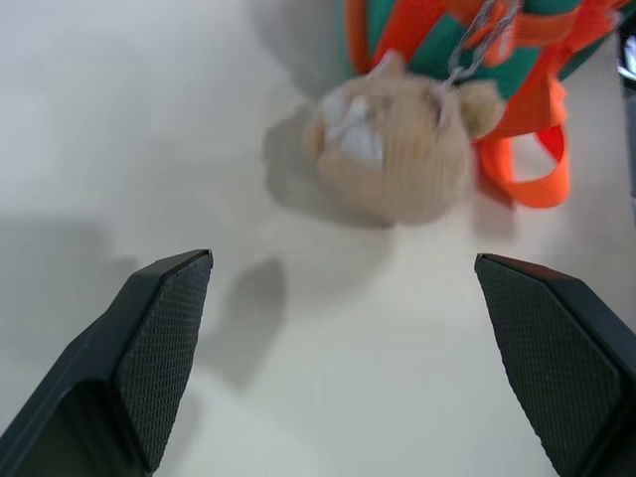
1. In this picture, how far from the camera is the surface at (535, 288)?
7.7 centimetres.
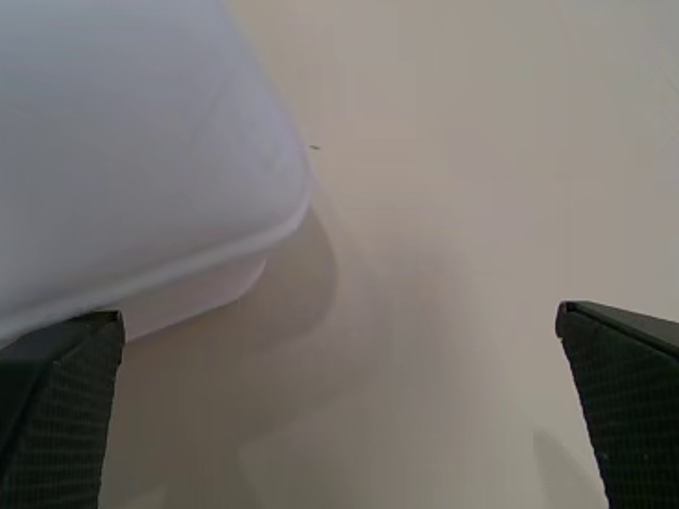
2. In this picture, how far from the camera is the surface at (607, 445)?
9.2 centimetres.
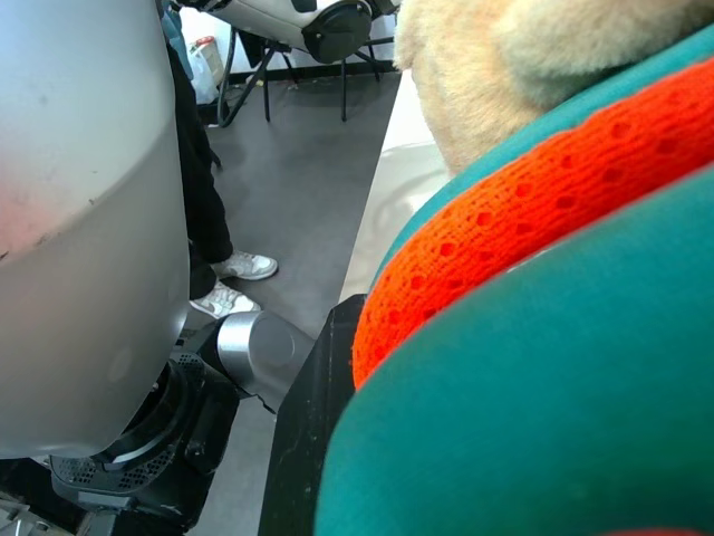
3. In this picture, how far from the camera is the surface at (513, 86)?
7.7 centimetres.
